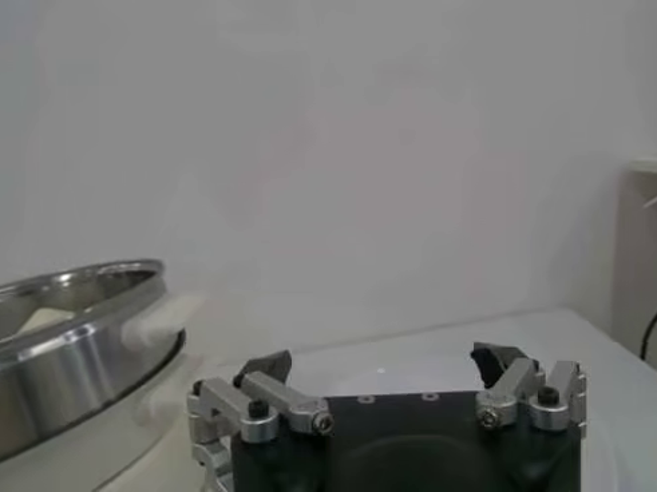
Query: Distance of the surface at <225, 325> from camera < 0.4 m? (yes/no)
Result: No.
Query: Camera distance of the surface at <257, 161>?
Result: Approx. 0.667 m.
Query: Report the point-to-point distance between the surface at <143, 445> and the surface at <34, 159>.
Result: Approx. 0.503 m.
Query: Estimate the distance between the camera and the surface at <550, 362>.
Result: Approx. 0.547 m.
Query: Please tell me the depth of the surface at <404, 338> as seen from the camera.
Result: Approx. 0.701 m.
